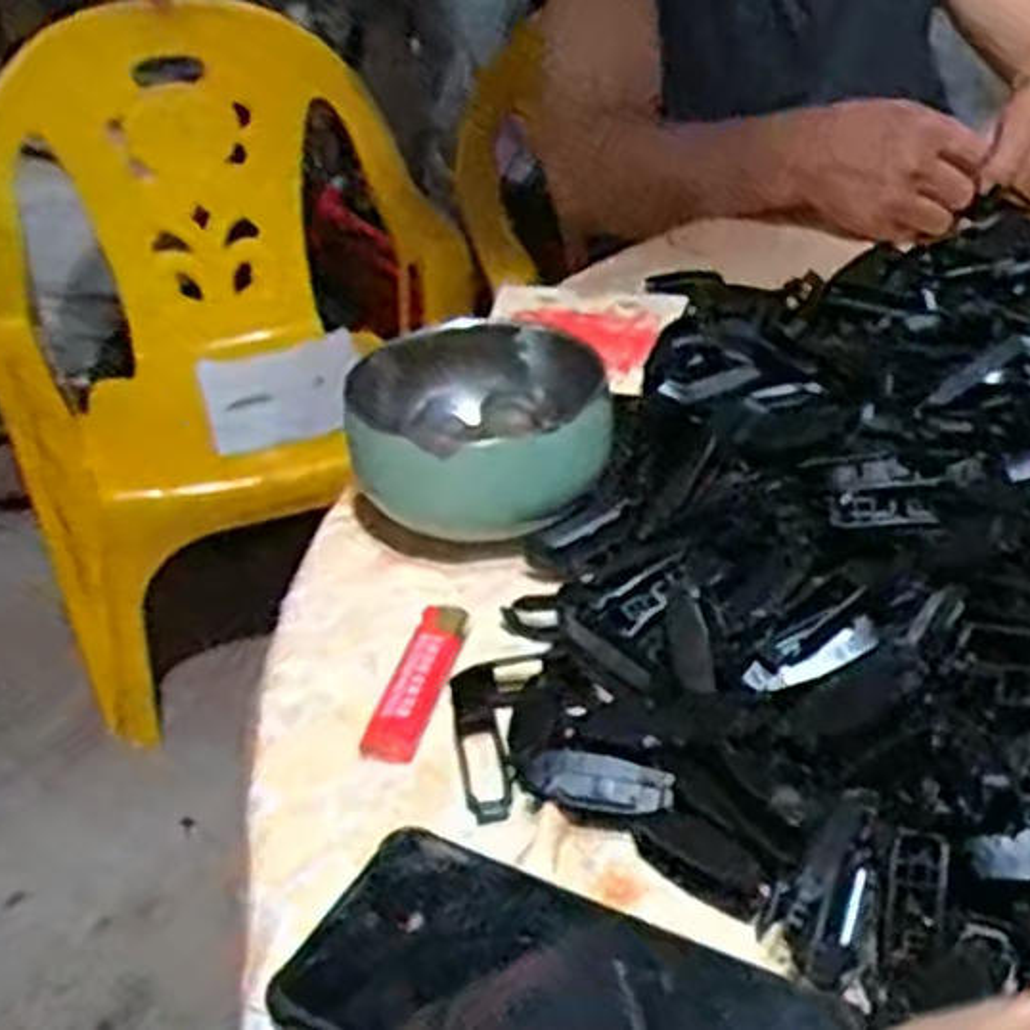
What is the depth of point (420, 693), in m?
0.48
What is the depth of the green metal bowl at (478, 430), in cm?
57.4
